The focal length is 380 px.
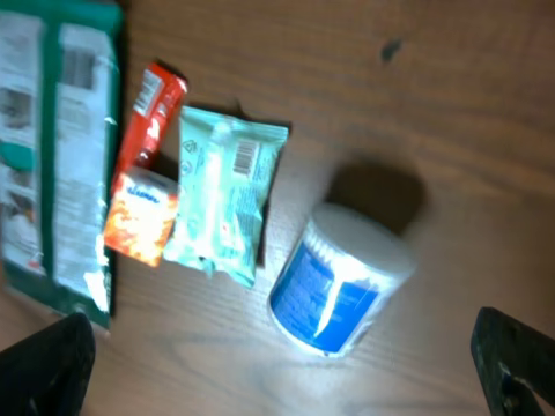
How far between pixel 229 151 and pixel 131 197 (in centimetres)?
9.0

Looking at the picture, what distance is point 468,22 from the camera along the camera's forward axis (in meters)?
0.243

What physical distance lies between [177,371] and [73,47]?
31.8cm

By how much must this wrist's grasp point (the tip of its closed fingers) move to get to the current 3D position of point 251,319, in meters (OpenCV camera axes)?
(-0.024, 0.069, 0.254)

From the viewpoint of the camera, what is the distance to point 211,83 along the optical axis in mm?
296

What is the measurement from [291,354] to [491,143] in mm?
243

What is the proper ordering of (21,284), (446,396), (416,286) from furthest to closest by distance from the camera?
(21,284)
(446,396)
(416,286)

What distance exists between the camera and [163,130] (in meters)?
0.311

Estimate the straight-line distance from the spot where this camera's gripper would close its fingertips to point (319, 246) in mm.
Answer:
142

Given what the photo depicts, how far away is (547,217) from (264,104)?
0.221 metres

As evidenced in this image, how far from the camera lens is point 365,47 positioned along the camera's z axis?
0.262m

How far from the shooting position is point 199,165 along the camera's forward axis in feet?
0.951

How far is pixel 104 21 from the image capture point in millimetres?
285

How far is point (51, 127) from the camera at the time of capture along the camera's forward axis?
0.319 metres

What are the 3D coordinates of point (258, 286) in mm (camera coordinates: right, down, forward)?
(-17, 70, 337)

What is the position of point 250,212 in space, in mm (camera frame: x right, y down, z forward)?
(-21, 3, 296)

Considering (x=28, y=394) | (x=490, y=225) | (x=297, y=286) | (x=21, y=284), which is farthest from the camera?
(x=21, y=284)

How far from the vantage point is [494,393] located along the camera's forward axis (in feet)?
0.297

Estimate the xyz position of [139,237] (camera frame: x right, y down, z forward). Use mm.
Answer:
(-117, 25, 316)

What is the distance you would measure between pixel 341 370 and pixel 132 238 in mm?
219

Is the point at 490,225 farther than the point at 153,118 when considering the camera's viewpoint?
No

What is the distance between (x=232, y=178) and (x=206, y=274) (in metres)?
0.108

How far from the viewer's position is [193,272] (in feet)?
1.147

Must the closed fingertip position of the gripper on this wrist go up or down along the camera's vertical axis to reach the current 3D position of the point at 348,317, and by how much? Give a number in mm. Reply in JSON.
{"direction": "down", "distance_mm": 35}

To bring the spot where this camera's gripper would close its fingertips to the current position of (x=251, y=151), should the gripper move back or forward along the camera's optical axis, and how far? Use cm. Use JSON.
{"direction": "forward", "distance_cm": 18.7}

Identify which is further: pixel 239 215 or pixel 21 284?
pixel 21 284

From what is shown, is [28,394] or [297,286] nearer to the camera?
[28,394]
